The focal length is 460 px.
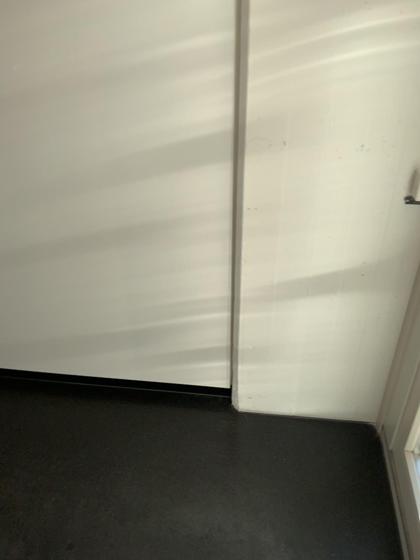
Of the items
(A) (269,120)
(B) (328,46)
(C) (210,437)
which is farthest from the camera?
(C) (210,437)

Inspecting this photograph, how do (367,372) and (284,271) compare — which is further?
(367,372)

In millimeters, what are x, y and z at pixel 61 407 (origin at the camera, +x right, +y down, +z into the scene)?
(-597, 513, 1854)

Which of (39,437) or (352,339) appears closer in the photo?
(352,339)

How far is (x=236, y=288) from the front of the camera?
1.53 m

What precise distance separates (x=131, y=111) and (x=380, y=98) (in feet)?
2.14

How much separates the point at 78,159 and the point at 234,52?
542mm

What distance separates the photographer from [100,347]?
1.80m

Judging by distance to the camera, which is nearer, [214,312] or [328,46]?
[328,46]

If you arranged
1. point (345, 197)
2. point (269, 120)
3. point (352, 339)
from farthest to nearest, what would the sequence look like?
point (352, 339) → point (345, 197) → point (269, 120)

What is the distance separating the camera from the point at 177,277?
157 centimetres

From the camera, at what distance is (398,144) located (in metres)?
1.19

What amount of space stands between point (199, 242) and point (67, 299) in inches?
21.9

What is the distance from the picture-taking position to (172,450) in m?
1.67

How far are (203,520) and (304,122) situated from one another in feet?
3.98

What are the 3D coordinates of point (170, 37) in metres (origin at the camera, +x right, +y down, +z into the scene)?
(-0.10, -0.60, 1.16)

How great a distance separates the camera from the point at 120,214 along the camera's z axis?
57.6 inches

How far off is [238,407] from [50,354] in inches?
30.6

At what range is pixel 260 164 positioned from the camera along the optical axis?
4.16ft

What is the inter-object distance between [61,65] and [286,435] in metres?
1.42

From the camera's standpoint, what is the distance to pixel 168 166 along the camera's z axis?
136 centimetres

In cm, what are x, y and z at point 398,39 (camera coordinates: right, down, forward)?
(43, -55, 107)

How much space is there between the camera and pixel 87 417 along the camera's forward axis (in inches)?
70.9
